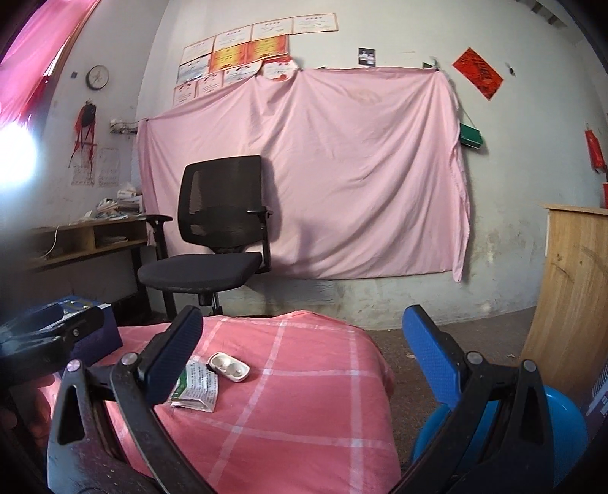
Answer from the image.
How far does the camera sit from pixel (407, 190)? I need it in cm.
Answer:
102.9
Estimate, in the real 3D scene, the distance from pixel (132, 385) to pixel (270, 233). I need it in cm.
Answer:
114.2
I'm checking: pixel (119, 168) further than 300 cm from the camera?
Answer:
no
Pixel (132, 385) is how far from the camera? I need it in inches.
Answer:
1.9
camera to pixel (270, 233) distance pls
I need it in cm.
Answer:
118.3
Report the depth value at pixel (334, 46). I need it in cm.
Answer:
101.3
